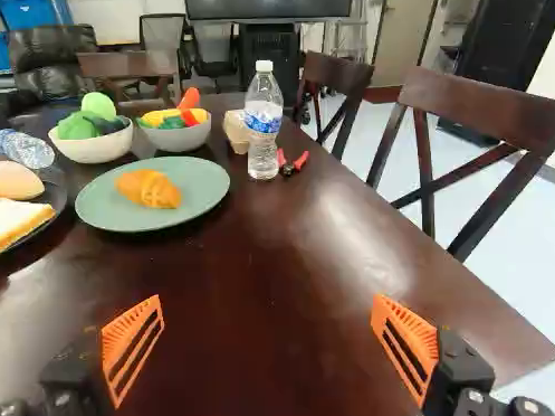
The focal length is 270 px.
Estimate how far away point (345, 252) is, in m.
0.361
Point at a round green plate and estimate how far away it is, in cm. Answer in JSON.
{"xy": [98, 209], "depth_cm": 43.4}
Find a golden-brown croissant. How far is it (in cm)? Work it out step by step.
Position in the image: (149, 188)
Edges: (144, 204), (153, 170)
Apparent size = √((153 − 144)² + (204 − 170)²) = 35 px
Actual size ≈ 6.0 cm
Depth = focal length × actual size ÷ apparent size = 270 × 6.0 ÷ 35 = 46.3 cm
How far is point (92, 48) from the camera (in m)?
2.269
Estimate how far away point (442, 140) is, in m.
2.647
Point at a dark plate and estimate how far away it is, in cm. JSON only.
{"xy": [56, 199], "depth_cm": 46.1}
